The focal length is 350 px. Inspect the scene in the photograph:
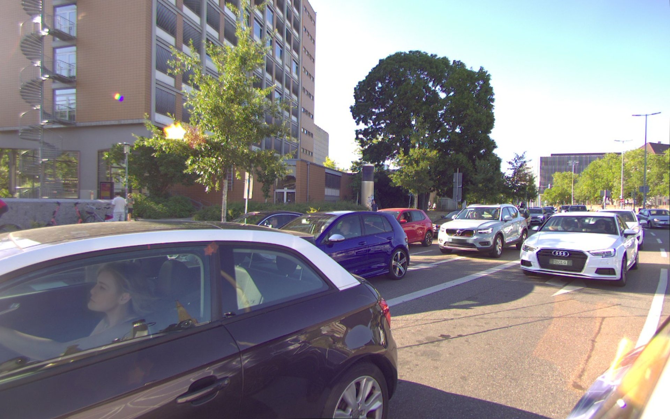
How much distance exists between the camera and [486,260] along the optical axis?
9.59 m

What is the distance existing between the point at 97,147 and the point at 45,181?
8.18m

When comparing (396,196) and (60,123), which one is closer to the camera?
(60,123)

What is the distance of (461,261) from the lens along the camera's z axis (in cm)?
944

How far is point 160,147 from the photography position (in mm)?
10512

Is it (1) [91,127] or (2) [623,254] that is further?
(1) [91,127]

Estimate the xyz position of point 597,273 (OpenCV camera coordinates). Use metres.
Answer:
(4.92, 1.21, 6.38)

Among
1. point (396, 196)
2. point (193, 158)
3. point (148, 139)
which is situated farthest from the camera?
point (396, 196)

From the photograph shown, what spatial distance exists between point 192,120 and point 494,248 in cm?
925

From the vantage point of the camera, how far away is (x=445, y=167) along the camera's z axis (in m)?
35.5

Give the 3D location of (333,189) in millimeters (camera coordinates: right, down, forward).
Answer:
(385, -1721, 39808)

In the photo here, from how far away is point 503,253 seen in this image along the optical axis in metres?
10.5

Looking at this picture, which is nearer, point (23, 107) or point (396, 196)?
point (23, 107)

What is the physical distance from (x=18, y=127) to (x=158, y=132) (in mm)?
27277

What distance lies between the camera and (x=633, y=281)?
269 inches

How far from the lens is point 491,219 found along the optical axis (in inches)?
421

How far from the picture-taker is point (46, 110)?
3152 centimetres

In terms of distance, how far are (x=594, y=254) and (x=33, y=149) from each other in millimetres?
36402

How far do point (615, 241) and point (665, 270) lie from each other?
9.35 ft

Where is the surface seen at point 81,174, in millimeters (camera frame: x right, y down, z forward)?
(-22269, -2670, 30916)

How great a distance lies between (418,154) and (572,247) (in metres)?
12.4

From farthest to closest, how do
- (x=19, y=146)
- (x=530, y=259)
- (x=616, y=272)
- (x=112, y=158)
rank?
(x=19, y=146) → (x=112, y=158) → (x=530, y=259) → (x=616, y=272)

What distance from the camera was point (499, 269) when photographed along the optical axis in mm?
8263
